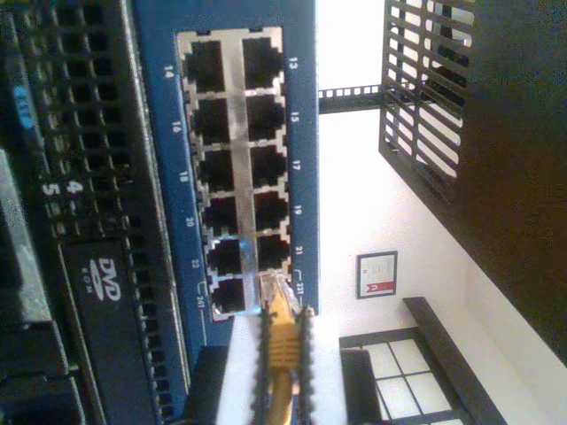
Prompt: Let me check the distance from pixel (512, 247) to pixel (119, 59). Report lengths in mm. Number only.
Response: 294

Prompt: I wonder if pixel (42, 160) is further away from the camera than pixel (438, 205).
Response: No

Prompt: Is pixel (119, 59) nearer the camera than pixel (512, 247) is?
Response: Yes

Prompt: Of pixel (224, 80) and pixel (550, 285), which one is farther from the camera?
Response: pixel (550, 285)

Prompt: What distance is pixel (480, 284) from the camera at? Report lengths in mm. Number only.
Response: 4503

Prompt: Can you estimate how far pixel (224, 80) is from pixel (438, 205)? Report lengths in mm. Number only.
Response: 359

